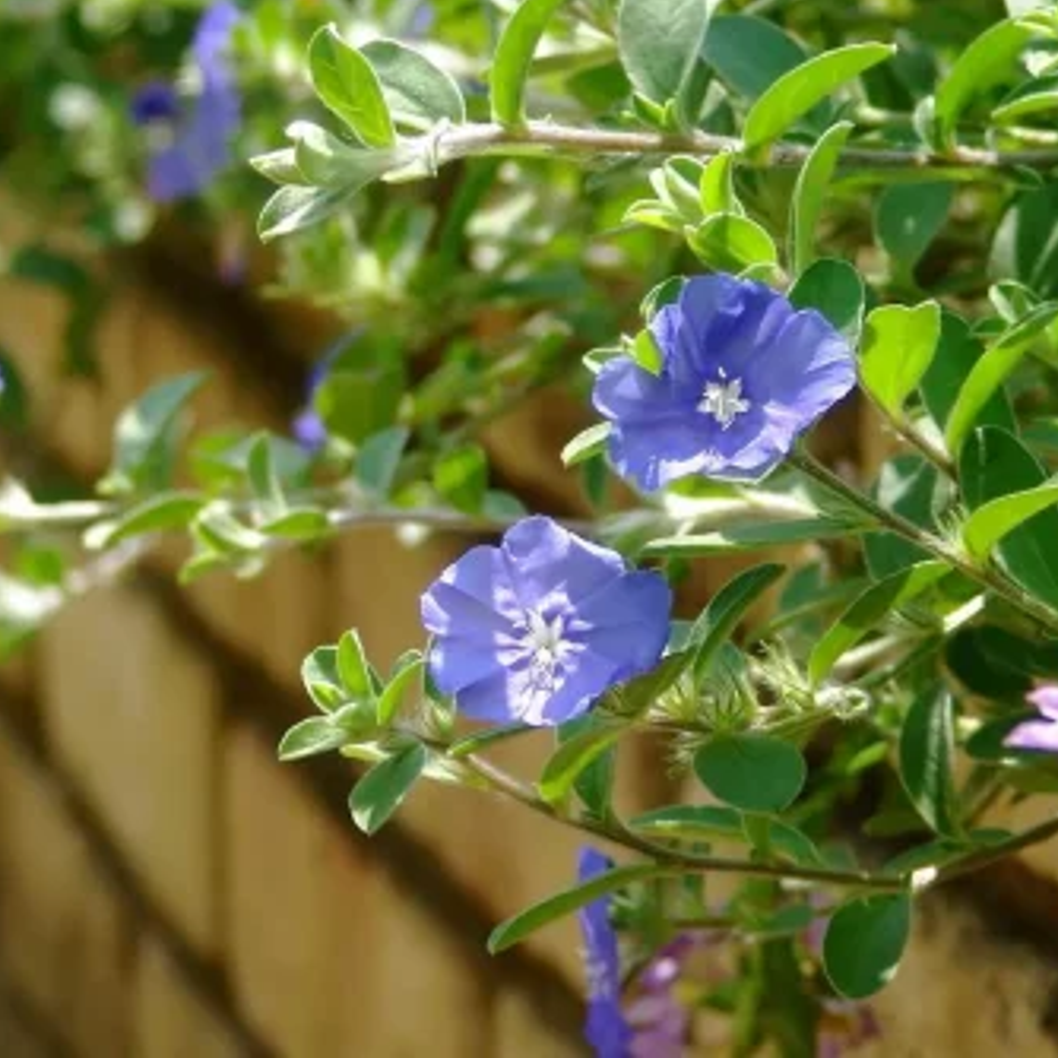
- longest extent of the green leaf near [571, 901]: 2.0 cm
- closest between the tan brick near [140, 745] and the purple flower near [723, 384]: the purple flower
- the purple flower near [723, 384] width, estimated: 2.4 cm
